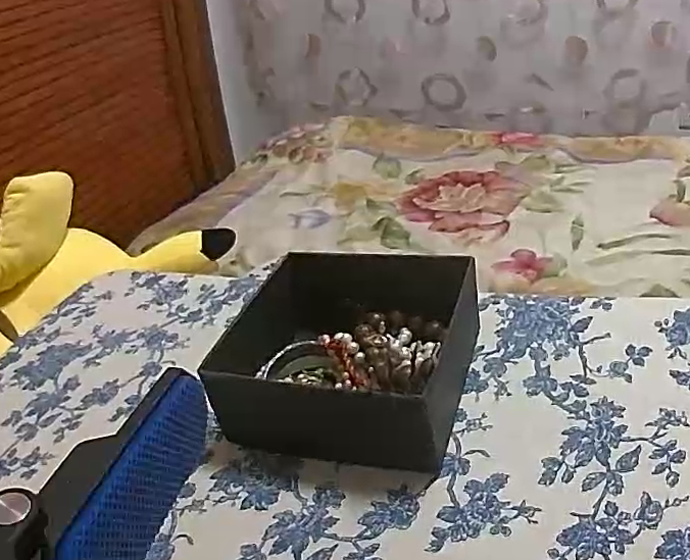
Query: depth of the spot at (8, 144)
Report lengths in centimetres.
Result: 97.1 centimetres.
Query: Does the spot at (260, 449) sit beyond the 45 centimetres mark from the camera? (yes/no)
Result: No.
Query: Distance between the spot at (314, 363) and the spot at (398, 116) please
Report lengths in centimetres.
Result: 198.7 centimetres.
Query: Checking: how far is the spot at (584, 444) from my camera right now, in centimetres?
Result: 30.6 centimetres.
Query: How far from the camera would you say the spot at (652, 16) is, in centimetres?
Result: 175.7 centimetres.
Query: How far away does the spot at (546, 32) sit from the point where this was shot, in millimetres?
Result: 1919 millimetres.
